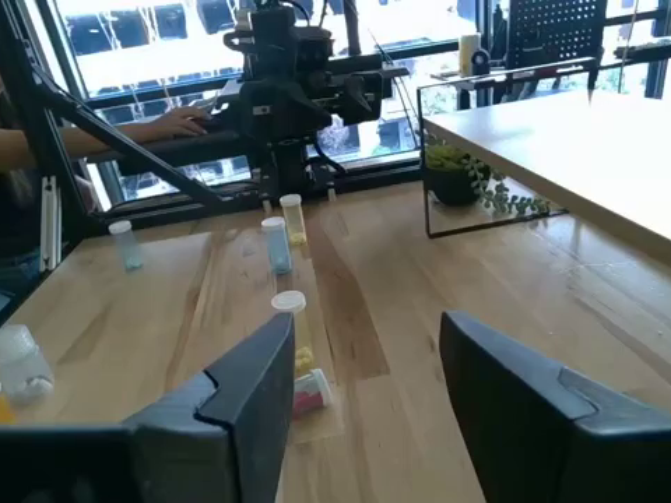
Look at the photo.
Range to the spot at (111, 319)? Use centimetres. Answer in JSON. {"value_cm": 48.8}
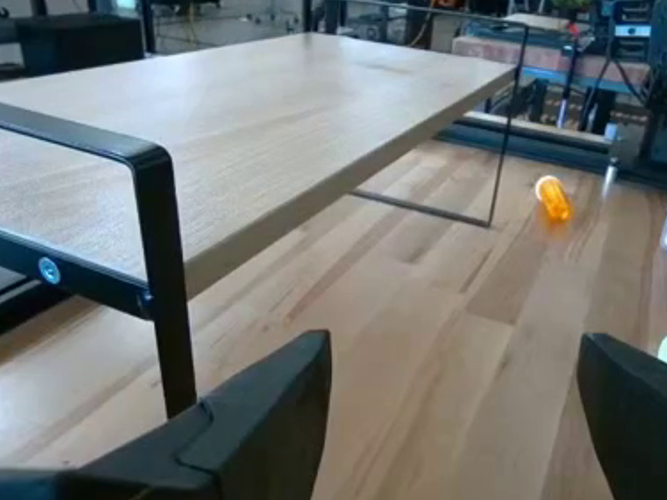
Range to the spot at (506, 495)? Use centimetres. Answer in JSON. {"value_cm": 26.6}
